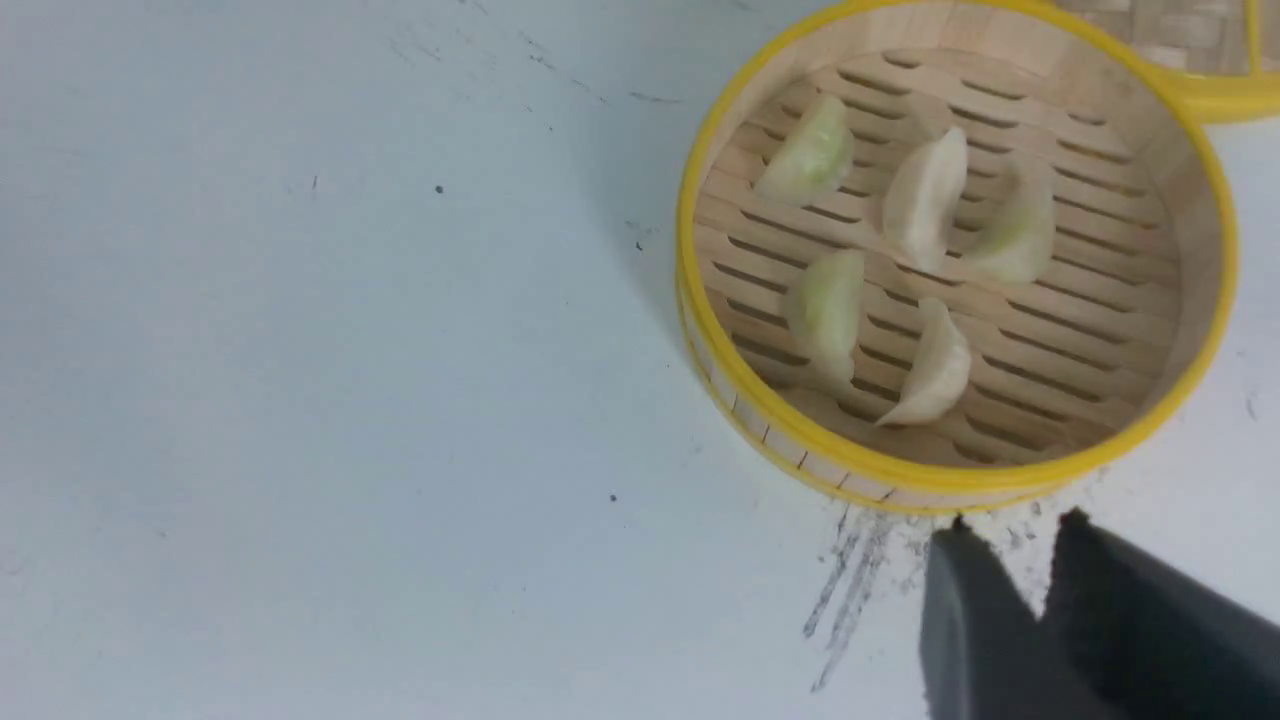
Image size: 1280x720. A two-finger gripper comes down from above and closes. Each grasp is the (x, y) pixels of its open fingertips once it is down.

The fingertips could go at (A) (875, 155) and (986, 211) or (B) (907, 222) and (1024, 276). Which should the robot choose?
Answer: A

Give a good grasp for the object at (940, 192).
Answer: [[855, 235], [996, 153]]

